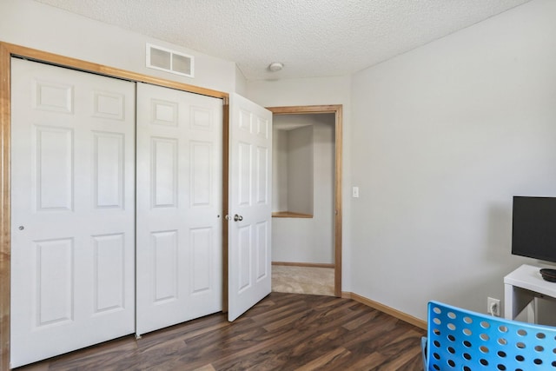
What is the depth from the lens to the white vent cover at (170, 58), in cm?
224.0
